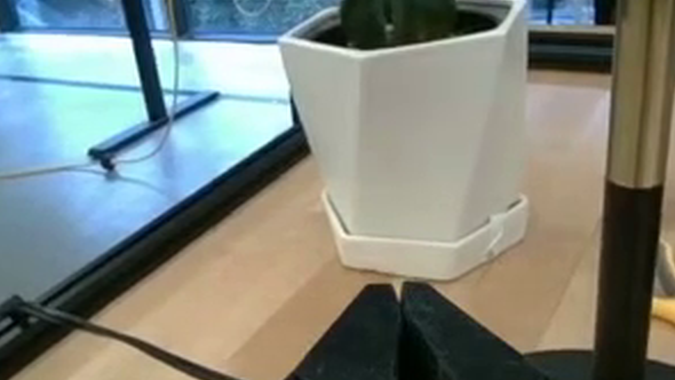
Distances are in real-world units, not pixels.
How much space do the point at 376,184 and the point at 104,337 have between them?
169 millimetres

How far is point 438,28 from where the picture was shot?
409 millimetres

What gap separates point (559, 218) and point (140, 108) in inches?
126.45

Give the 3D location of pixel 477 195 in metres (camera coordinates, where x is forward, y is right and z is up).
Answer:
(0.420, 0.079, -0.003)

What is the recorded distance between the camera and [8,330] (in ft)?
1.285

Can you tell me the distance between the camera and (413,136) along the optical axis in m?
0.395

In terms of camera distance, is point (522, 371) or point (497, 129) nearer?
point (522, 371)

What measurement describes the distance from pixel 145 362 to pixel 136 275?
89 mm

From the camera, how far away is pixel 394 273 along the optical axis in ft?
1.448

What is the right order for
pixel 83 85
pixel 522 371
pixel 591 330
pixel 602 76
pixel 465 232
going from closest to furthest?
pixel 522 371, pixel 591 330, pixel 465 232, pixel 602 76, pixel 83 85

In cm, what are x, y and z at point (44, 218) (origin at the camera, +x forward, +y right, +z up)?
(257.7, -102.7, -10.0)

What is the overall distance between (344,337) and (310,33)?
35.6 centimetres

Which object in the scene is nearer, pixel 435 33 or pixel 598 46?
pixel 435 33

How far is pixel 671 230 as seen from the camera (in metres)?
0.461

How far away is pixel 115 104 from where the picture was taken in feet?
11.669

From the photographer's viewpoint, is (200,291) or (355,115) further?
(200,291)

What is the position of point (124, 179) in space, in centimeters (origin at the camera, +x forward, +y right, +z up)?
(282.3, -81.5, 3.9)

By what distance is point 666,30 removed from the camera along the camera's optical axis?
0.180 metres

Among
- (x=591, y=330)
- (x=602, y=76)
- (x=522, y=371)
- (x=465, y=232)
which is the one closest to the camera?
(x=522, y=371)

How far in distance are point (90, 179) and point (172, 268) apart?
2527 mm

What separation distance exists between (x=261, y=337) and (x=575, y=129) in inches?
13.90

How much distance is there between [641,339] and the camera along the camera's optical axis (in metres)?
0.221

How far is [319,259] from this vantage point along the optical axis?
46.7cm
